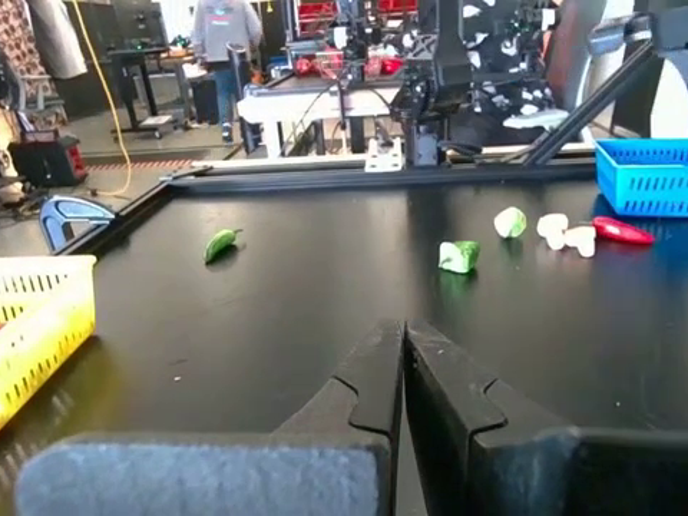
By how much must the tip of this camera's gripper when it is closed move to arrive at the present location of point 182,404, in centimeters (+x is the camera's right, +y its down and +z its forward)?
(-10.7, 6.5, 16.1)

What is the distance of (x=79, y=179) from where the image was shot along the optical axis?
3.677 meters

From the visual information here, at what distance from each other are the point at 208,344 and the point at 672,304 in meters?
0.326

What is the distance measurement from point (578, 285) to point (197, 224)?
0.399 metres

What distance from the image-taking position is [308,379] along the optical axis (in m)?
0.281

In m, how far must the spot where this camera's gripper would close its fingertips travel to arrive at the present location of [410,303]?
0.242

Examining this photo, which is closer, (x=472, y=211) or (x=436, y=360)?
(x=436, y=360)

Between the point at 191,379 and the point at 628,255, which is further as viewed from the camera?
the point at 628,255

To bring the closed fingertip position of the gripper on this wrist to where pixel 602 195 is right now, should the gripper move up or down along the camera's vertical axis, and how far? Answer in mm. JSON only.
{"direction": "up", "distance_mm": 91}

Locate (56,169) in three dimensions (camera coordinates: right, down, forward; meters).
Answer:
(-2.195, -0.674, 3.624)

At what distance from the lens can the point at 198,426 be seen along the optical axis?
0.254 metres

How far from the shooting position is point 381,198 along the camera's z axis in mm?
557

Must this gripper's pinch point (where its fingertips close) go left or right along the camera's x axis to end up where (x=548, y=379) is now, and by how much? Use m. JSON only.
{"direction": "right", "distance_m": 0.103}

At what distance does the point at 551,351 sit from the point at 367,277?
0.158 metres

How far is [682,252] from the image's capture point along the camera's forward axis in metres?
0.379

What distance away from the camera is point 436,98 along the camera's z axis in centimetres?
56.6

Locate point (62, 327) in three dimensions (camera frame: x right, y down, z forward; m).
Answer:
(-0.185, 0.046, 0.311)

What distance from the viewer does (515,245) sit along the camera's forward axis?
1.367ft

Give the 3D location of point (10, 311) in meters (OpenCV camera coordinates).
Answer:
(-0.252, 0.041, 0.359)

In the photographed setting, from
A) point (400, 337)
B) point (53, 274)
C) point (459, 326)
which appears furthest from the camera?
point (53, 274)

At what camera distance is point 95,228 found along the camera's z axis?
20.31 inches

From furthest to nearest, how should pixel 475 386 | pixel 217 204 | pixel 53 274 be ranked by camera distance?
pixel 217 204 → pixel 53 274 → pixel 475 386

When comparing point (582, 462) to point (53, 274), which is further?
point (53, 274)

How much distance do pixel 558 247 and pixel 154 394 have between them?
0.340 m

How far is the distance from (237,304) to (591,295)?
26.9 centimetres

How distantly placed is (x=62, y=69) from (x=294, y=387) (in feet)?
15.856

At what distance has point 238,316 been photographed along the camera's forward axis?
353 mm
